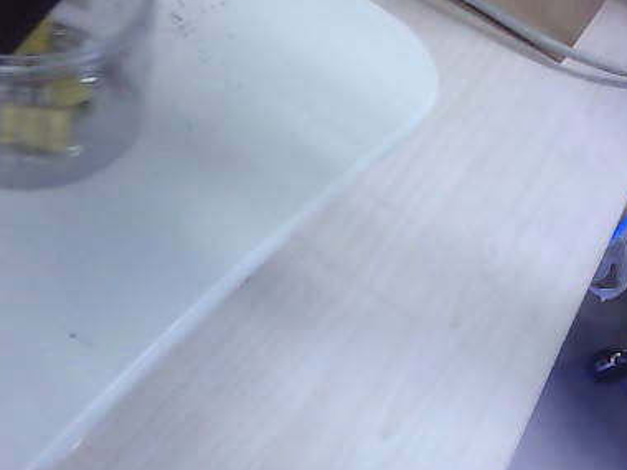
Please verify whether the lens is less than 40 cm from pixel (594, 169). no
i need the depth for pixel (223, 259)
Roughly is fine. 30 cm
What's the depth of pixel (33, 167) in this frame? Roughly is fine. 30 cm
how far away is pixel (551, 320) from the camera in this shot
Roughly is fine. 40 cm
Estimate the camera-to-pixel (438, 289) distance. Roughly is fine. 39 cm
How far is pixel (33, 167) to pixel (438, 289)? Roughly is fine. 20 cm
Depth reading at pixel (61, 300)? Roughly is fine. 27 cm
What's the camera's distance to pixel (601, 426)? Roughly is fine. 127 cm
